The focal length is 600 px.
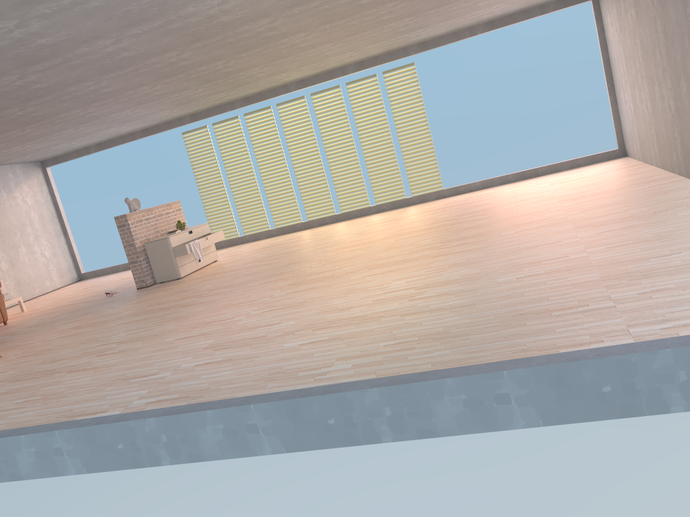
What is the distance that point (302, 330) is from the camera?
4016 mm

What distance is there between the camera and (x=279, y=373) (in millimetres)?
3249

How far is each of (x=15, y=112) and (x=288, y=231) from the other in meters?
4.91

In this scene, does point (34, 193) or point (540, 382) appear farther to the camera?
point (34, 193)

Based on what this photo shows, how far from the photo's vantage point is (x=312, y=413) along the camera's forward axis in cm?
245

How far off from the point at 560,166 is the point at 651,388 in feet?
25.5

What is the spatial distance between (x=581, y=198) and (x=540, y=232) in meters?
1.51

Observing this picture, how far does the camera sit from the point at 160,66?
253 inches

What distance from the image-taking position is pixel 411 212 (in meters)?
9.04

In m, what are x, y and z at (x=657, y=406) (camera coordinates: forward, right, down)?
(2.08, 1.09, 0.51)

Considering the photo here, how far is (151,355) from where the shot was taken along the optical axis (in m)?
4.42

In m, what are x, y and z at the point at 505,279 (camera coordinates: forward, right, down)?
(3.96, 1.07, 0.14)

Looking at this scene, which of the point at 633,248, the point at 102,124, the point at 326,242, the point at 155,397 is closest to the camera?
the point at 155,397

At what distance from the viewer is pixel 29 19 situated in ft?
13.3

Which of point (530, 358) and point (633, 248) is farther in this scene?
point (633, 248)

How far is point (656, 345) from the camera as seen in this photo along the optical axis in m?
2.08

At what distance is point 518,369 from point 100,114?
7758mm

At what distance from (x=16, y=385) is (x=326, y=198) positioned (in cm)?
656

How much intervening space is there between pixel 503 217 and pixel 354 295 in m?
2.51

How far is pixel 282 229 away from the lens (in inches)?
422

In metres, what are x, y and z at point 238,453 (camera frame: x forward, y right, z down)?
(2.59, -0.46, 0.85)

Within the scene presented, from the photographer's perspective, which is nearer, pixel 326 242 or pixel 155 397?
pixel 155 397

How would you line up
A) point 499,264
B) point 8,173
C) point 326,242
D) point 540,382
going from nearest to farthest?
point 540,382
point 499,264
point 326,242
point 8,173
